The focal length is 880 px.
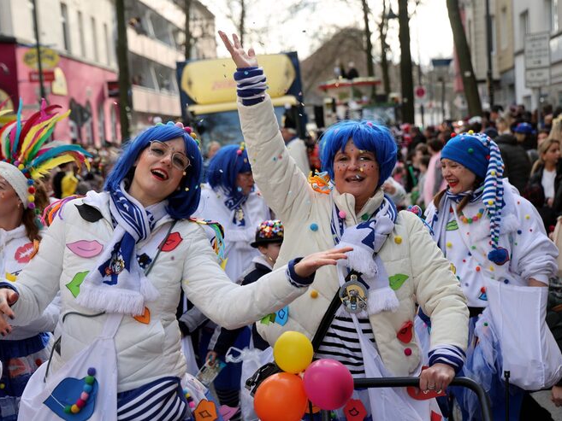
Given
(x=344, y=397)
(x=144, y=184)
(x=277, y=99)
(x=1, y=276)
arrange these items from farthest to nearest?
(x=277, y=99), (x=1, y=276), (x=144, y=184), (x=344, y=397)

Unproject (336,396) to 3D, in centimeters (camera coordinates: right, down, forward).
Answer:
(18, 60, 284)

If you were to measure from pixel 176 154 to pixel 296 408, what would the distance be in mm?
1141

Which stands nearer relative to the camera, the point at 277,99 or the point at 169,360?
the point at 169,360

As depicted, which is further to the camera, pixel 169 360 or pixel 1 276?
pixel 1 276

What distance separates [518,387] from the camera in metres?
4.88

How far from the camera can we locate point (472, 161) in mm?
5122

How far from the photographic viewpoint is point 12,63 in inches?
1220

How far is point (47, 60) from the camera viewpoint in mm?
29801

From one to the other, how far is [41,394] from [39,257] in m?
0.51

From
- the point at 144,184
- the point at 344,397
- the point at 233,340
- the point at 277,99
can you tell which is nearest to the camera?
the point at 344,397

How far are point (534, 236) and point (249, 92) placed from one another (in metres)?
2.34

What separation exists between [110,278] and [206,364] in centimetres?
243

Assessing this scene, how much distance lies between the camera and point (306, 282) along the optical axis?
9.82 feet

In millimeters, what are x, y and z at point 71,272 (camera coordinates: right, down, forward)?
(-778, 232, 3265)

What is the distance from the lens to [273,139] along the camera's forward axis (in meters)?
3.43

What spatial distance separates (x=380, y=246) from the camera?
3496 millimetres

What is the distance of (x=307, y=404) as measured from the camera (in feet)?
9.77

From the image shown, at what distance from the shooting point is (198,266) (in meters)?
3.33

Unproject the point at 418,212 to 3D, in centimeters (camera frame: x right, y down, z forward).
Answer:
(64, 1, 405)

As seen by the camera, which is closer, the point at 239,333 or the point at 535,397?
the point at 239,333

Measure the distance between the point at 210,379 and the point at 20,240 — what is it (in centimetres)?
148

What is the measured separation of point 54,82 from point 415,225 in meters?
31.9
